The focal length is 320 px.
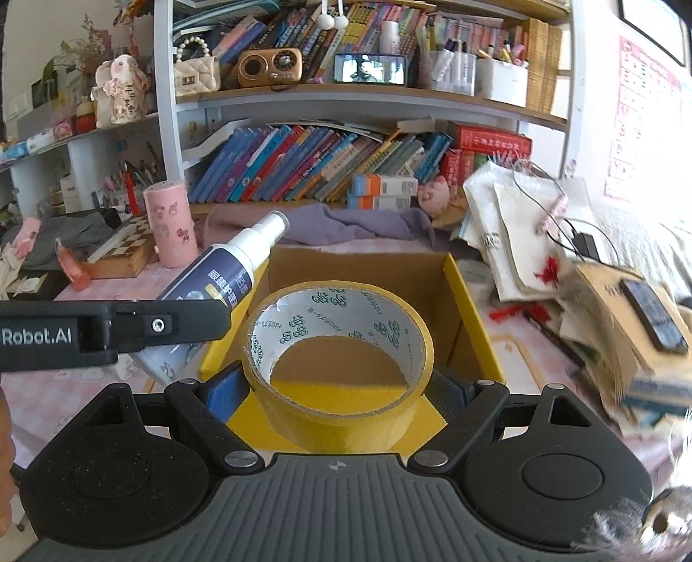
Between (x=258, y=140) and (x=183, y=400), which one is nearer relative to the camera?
(x=183, y=400)

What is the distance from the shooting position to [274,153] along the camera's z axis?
708mm

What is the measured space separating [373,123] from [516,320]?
61.0cm

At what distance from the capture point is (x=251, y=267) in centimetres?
16.7

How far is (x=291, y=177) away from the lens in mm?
740

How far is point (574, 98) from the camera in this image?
487 millimetres

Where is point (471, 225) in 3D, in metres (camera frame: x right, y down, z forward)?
(0.243, -0.110, 0.530)

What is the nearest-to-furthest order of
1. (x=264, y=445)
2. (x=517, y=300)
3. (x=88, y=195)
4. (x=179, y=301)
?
(x=179, y=301) → (x=264, y=445) → (x=517, y=300) → (x=88, y=195)

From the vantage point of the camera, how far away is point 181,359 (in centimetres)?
13.2

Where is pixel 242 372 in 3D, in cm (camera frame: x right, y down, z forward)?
(-3.3, 3.1, 11.1)

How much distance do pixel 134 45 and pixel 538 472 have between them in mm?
1117

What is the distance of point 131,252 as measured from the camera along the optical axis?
0.55m

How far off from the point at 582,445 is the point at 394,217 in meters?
0.67

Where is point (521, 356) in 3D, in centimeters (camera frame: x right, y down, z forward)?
(26.2, 9.6, 39.2)

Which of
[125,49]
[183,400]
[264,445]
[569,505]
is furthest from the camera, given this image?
[125,49]

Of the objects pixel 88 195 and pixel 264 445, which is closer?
pixel 264 445

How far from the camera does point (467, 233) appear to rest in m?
0.52

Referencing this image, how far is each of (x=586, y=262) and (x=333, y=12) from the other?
25.77 inches

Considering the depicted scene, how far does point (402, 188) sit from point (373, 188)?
6.7 centimetres

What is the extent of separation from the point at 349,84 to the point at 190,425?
67.4 centimetres

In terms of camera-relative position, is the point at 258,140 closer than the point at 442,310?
No

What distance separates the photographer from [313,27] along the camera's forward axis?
54.5 cm

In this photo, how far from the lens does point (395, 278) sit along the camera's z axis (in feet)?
1.33
